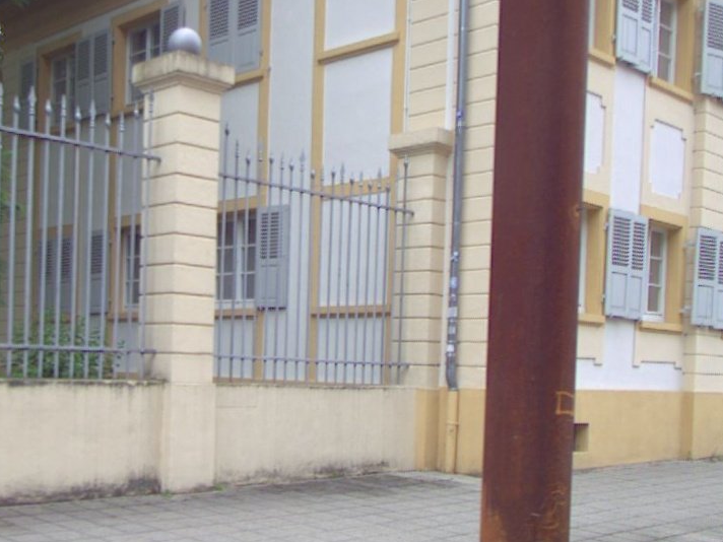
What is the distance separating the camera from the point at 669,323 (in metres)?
15.2

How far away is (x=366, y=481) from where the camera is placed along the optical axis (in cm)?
1027

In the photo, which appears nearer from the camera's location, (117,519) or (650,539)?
(117,519)

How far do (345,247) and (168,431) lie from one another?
15.5ft

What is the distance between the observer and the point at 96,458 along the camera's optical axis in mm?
8311

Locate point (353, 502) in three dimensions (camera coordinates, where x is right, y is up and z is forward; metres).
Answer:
(-0.07, -1.97, 8.87)

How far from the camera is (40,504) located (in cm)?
763

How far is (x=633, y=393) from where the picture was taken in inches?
557

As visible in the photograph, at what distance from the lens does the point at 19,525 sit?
6751 mm

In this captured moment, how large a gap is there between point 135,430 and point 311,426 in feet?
7.64

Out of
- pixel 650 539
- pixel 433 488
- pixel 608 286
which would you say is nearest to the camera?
pixel 650 539

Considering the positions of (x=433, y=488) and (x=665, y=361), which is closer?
(x=433, y=488)

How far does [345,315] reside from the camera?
12949mm

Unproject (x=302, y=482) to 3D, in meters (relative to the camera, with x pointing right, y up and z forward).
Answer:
(-0.58, -2.01, 9.92)

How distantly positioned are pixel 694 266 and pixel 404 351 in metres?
5.67

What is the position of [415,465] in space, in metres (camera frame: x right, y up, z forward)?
(0.60, -2.14, 11.65)

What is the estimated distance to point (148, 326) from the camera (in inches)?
360

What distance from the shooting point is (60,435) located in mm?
8015

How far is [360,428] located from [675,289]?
6.43m

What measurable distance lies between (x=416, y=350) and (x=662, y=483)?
302 centimetres

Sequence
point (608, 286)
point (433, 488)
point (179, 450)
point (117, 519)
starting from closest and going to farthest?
point (117, 519)
point (179, 450)
point (433, 488)
point (608, 286)

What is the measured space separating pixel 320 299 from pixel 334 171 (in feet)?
5.22

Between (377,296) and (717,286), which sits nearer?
(377,296)
